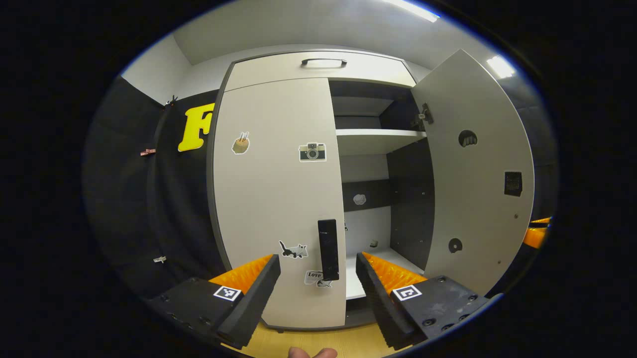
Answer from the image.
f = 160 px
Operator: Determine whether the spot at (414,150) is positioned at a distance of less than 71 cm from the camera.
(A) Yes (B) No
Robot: A
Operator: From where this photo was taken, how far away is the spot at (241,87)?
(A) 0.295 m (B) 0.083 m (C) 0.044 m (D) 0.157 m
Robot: A
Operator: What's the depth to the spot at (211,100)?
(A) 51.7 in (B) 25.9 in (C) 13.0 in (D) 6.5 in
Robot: B
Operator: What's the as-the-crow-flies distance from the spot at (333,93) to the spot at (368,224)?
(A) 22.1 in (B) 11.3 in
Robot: A
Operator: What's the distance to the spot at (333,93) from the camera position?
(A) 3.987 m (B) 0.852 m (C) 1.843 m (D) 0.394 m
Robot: D
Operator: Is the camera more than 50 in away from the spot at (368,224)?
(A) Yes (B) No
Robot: B
